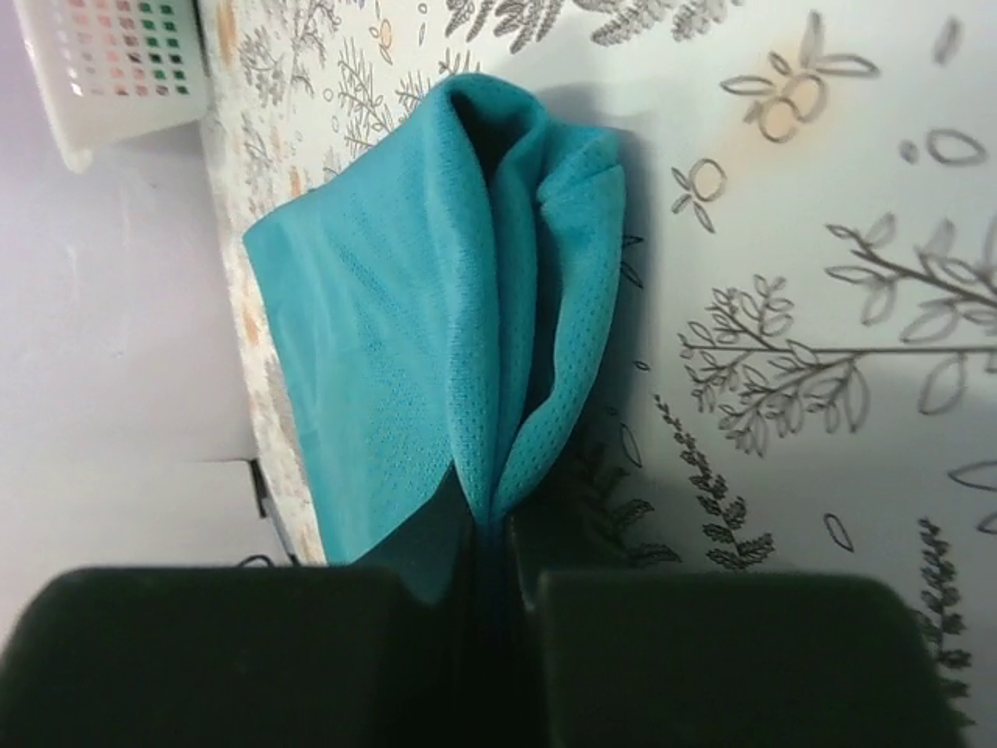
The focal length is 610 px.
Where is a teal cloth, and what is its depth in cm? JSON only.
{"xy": [472, 315], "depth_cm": 9.9}
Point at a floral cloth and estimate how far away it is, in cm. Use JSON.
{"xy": [790, 416], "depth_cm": 8.1}
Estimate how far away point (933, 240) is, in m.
0.062
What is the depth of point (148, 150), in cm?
62.8
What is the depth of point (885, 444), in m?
0.071
